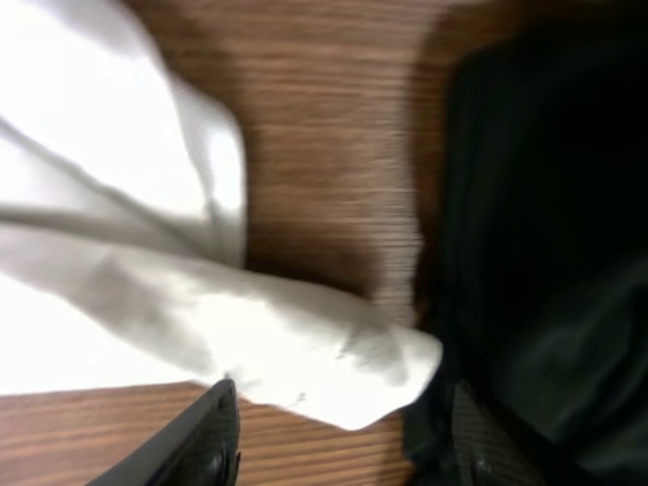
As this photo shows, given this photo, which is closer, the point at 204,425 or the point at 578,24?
the point at 204,425

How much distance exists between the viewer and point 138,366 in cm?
11.4

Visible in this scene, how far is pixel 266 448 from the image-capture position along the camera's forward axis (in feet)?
0.566

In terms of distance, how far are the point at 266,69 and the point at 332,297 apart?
0.055 metres

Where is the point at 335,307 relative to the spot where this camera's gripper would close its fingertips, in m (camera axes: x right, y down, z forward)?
(-0.004, -0.019, 0.011)

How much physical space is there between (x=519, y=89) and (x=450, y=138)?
0.018 meters

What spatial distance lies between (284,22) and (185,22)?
0.065 feet

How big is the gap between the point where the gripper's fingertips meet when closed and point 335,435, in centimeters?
9.0

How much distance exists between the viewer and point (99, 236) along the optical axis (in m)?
0.101

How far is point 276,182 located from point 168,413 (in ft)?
0.309

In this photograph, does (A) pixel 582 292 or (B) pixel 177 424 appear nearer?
(B) pixel 177 424

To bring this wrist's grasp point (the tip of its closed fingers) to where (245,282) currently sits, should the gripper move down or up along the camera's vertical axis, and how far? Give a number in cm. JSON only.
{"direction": "up", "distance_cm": 2.6}

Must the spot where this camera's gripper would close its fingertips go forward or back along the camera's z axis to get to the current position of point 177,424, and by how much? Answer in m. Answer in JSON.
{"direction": "back", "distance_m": 0.022}

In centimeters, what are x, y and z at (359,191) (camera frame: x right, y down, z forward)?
(1.0, -1.4, 11.6)

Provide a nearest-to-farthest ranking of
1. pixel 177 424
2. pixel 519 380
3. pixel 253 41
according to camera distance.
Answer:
1. pixel 177 424
2. pixel 253 41
3. pixel 519 380

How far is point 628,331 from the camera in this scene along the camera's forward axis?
13.5 cm

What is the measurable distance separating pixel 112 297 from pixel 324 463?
0.131 m

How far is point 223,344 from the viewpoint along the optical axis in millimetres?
98

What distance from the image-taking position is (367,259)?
129 mm

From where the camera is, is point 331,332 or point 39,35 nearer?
point 39,35

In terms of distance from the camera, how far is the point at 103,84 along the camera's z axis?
8.5 cm

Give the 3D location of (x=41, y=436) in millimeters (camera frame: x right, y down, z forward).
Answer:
(-93, 64, 150)

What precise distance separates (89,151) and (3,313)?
0.039 meters

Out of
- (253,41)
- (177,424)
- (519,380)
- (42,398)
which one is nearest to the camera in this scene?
(177,424)

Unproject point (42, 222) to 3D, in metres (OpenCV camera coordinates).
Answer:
(-0.060, -0.004, 0.098)

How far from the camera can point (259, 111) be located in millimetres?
102

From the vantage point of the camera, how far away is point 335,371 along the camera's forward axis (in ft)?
0.346
